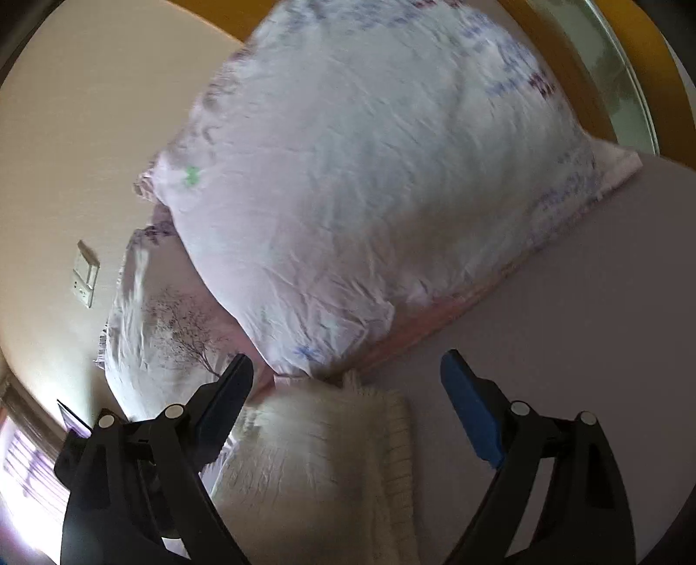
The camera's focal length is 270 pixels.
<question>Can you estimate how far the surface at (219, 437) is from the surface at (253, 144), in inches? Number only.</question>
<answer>7.4</answer>
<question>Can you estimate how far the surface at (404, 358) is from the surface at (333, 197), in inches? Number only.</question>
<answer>6.7</answer>
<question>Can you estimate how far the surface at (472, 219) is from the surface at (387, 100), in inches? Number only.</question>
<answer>4.0</answer>
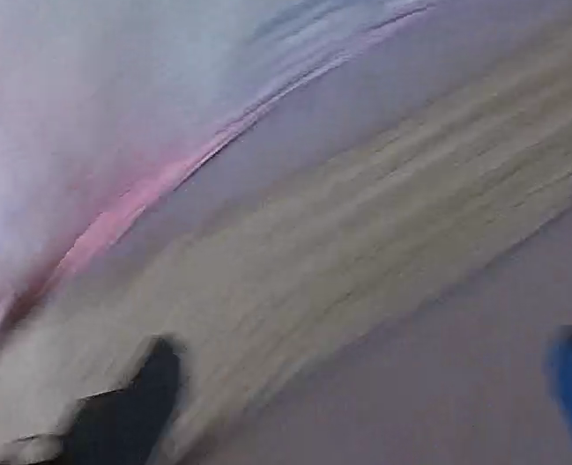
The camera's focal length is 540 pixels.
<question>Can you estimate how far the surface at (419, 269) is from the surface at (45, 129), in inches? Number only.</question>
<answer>9.4</answer>
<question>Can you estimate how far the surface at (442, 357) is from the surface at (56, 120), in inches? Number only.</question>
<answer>10.1</answer>
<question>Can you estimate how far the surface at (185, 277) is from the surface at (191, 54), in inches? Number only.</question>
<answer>5.2</answer>
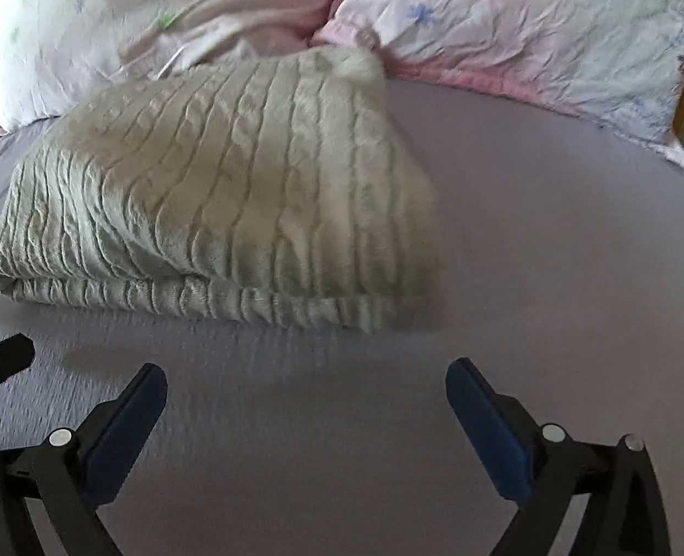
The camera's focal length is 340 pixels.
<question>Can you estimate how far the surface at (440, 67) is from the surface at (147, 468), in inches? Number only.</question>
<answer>14.6</answer>
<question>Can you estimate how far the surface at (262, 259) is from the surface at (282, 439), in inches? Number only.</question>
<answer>2.5</answer>
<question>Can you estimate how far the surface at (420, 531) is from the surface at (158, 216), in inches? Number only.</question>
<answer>5.4</answer>
